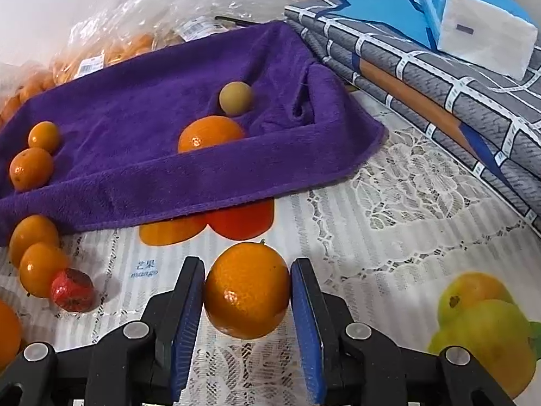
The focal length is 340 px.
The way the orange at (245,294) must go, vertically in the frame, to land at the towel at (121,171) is up.
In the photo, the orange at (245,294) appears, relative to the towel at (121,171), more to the right.
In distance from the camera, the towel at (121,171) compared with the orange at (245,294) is farther.
